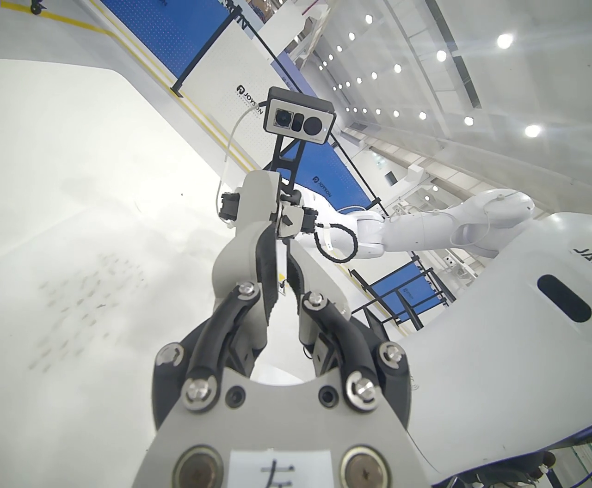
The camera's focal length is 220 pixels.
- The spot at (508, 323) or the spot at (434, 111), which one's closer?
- the spot at (508, 323)
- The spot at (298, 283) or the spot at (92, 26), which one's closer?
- the spot at (298, 283)
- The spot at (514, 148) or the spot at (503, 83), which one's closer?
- the spot at (503, 83)
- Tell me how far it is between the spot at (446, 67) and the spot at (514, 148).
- 2.05 meters
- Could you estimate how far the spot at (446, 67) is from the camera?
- 3.98 meters
